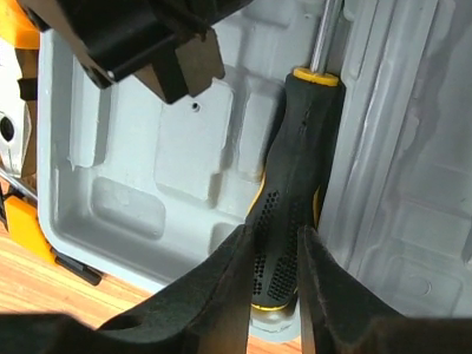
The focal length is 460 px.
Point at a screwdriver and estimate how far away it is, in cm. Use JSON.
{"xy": [288, 200], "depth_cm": 14.8}
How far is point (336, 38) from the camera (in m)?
0.141
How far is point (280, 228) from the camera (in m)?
0.150
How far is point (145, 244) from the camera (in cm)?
18.6
